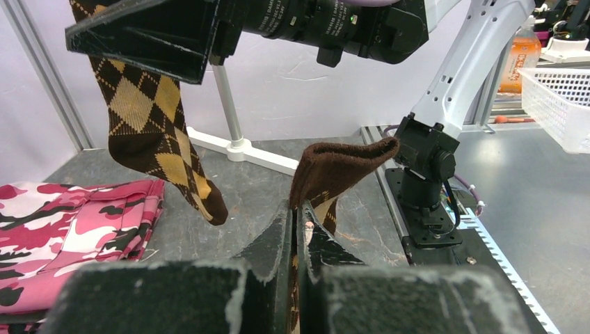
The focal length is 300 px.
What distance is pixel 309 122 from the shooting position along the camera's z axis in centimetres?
76.3

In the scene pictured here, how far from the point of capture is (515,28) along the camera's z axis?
38.3 centimetres

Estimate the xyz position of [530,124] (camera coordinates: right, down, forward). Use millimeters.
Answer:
(572, -109, 738)

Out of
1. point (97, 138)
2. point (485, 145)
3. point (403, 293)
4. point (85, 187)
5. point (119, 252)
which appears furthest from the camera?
point (97, 138)

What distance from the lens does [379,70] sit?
70.0 cm

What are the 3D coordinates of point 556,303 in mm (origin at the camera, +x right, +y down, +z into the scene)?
(305, 161, 354)

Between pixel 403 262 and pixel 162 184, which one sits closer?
pixel 403 262

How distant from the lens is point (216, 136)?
773 millimetres

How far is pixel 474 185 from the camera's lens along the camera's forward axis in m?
0.548

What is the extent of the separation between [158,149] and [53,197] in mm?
374

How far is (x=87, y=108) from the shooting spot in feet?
2.444

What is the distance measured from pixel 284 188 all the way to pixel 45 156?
0.567 meters

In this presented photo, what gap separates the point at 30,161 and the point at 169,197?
13.86 inches

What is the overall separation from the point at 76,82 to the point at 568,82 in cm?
123.5

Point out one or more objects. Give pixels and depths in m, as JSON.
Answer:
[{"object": "brown-and-black argyle knit sock", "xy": [341, 163], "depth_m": 0.130}]

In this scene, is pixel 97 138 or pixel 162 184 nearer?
pixel 162 184

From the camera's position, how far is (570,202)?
0.497 m

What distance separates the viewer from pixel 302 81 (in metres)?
0.710
